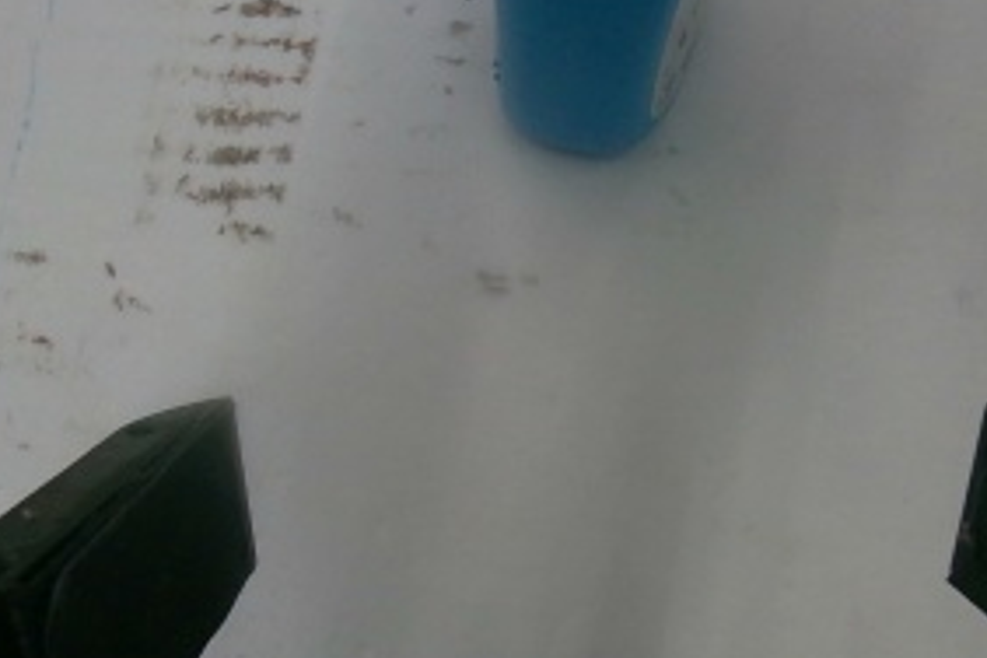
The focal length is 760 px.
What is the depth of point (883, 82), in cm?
20.8
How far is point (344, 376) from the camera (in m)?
0.199
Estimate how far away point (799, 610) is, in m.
0.188
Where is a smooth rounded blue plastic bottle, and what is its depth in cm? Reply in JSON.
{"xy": [593, 36], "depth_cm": 15.7}
